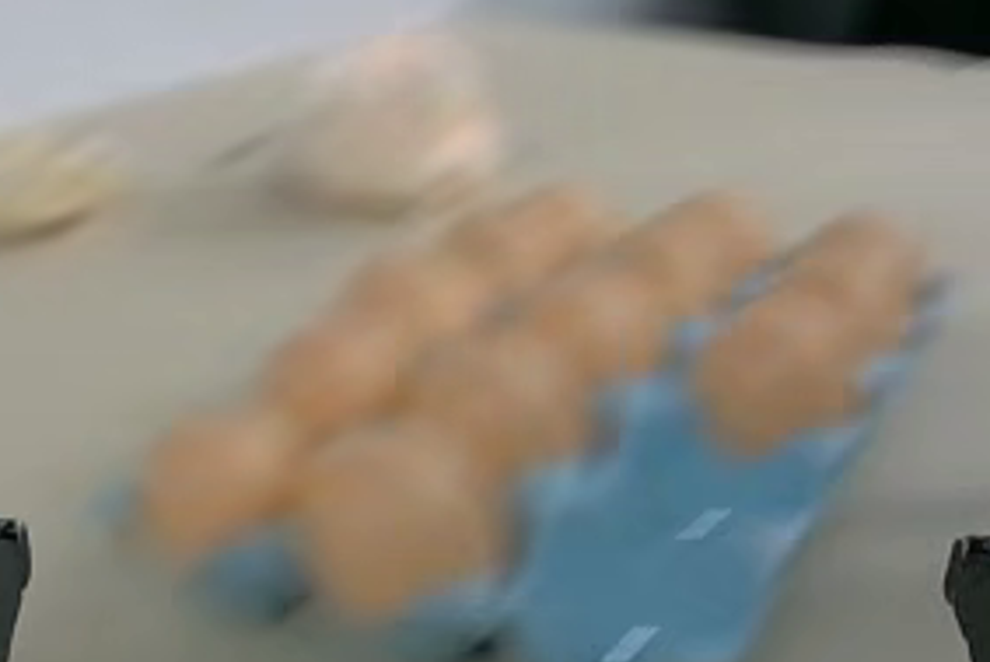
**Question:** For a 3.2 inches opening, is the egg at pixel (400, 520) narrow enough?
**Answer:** Yep.

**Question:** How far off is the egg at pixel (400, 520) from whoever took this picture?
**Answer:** 25.1 centimetres.

